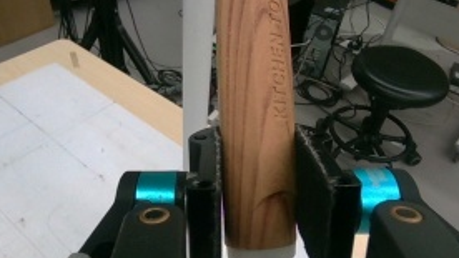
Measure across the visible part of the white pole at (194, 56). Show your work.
Real size ≈ 1.8 cm
Edge pixels: (182, 56), (210, 56)
Size in pixels = 210 − 182 = 28 px
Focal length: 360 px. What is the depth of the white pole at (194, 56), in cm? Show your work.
Distance from the camera = focal length × real size ÷ size in pixels = 360 × 1.8 ÷ 28 = 23.1 cm
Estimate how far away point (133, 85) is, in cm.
72.3
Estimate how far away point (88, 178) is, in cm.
54.1
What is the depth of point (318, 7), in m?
1.76
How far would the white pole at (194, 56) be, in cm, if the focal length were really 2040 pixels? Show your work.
Distance from the camera = focal length × real size ÷ size in pixels = 2040 × 1.8 ÷ 28 = 131.1 cm
